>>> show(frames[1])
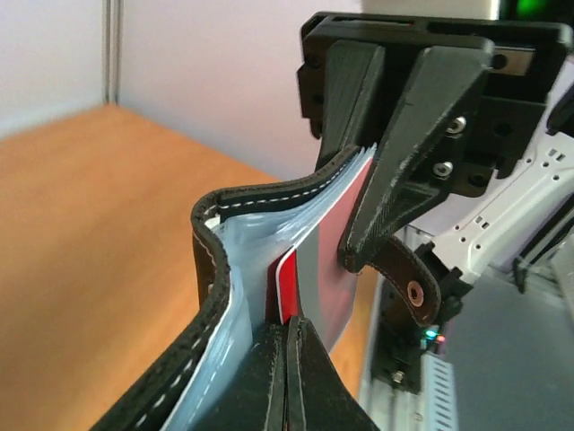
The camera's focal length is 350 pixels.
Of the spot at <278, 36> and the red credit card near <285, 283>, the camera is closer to the red credit card near <285, 283>.
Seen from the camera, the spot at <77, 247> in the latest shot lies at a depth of 45.9 cm.
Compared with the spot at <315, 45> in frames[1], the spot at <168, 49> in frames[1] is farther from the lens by 61.2 cm.
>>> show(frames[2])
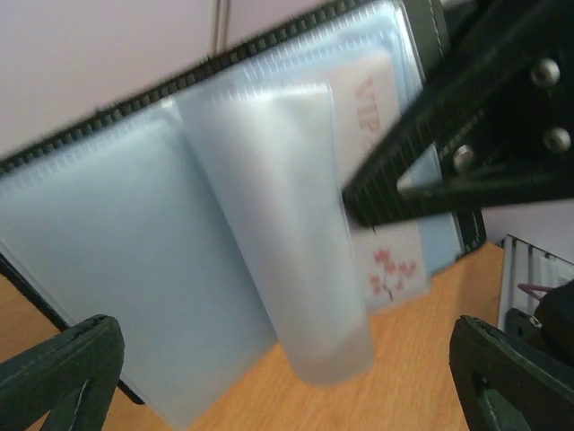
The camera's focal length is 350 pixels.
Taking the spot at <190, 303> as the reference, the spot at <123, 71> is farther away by 51.1 cm.
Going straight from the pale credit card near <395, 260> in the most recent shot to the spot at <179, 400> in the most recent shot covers 9.7 cm.
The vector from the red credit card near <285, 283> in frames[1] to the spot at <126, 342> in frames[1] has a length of 37.9 cm.
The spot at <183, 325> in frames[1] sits 42.5 cm from the camera.
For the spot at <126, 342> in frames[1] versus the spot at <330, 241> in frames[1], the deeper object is the spot at <126, 342> in frames[1].
